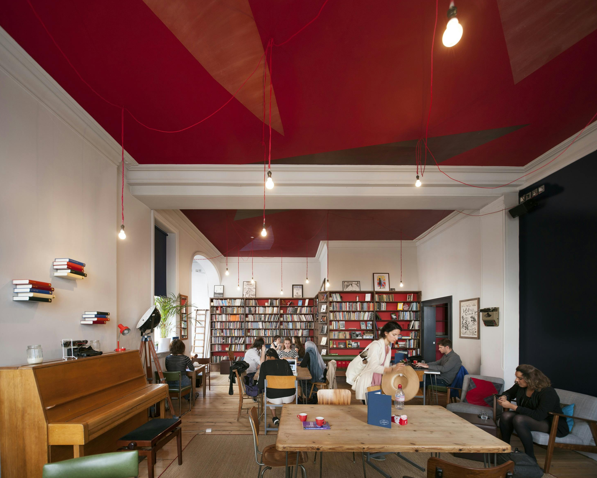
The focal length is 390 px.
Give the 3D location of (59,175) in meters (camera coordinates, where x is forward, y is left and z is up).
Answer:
(3.90, 2.41, 0.64)

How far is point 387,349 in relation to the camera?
13.9 feet

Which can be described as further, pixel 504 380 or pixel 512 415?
pixel 504 380

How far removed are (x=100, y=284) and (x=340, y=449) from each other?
11.4ft

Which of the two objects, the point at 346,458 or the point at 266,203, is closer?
the point at 346,458

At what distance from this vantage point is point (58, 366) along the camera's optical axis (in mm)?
3252

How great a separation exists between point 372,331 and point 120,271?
6992 millimetres

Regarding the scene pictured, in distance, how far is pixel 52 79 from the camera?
357 centimetres

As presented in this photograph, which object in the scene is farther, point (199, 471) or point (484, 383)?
point (484, 383)

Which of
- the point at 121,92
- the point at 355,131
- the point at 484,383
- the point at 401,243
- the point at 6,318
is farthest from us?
the point at 401,243

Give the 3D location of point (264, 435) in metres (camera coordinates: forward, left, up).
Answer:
(5.06, 0.44, -2.56)

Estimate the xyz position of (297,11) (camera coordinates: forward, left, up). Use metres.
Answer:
(2.79, 0.00, 1.64)

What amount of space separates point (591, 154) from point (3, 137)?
5.87 metres

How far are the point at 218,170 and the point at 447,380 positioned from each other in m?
4.99

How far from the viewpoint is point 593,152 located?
4.39m

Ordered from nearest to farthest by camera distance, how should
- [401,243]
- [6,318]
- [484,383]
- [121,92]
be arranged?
[6,318]
[121,92]
[484,383]
[401,243]

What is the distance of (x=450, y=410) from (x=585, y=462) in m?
1.47

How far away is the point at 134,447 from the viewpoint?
11.1ft

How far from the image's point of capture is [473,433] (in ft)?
9.44

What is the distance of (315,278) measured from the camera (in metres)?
13.2

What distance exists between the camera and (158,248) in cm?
772

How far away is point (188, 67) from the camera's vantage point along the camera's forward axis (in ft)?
11.3

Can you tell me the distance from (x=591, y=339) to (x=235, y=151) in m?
4.77
